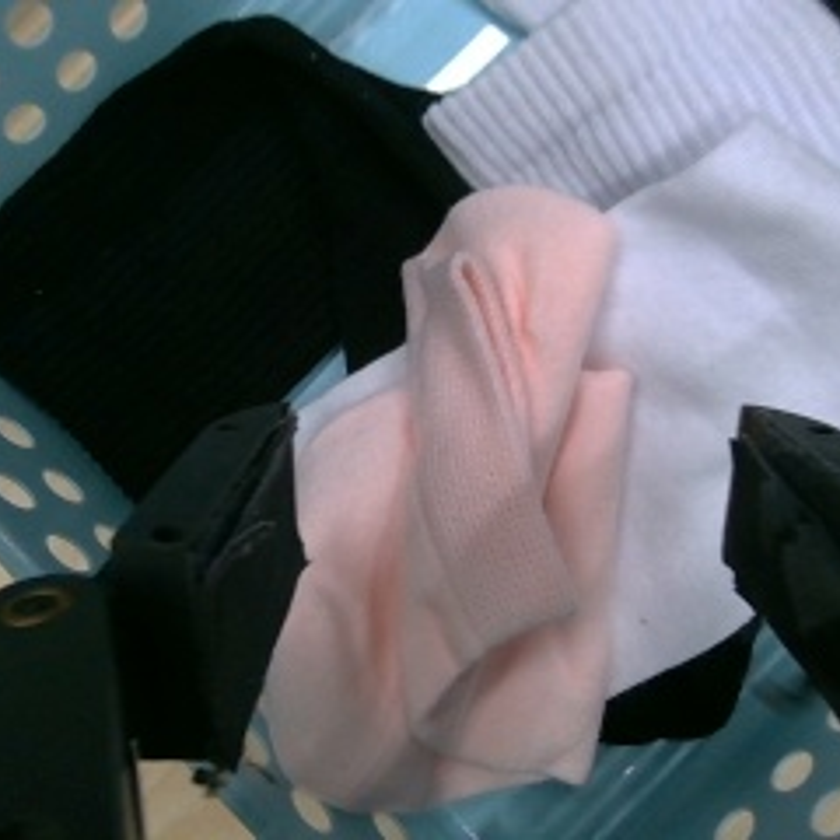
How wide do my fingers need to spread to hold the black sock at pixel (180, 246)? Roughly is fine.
~10 cm
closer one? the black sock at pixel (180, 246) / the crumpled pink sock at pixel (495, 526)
the crumpled pink sock
